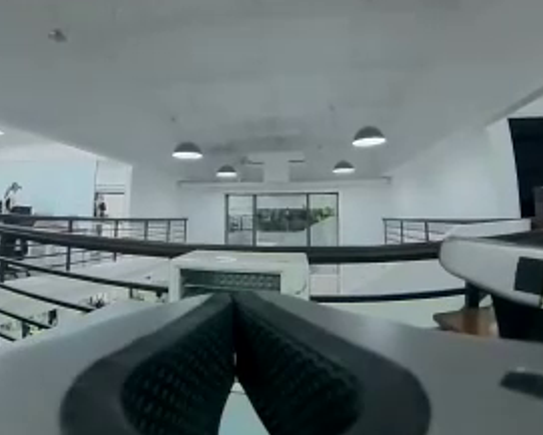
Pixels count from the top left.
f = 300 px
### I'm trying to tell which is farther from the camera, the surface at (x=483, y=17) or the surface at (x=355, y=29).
the surface at (x=355, y=29)

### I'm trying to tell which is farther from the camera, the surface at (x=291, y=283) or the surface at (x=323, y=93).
the surface at (x=323, y=93)

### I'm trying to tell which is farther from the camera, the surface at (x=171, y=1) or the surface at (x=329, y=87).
the surface at (x=329, y=87)

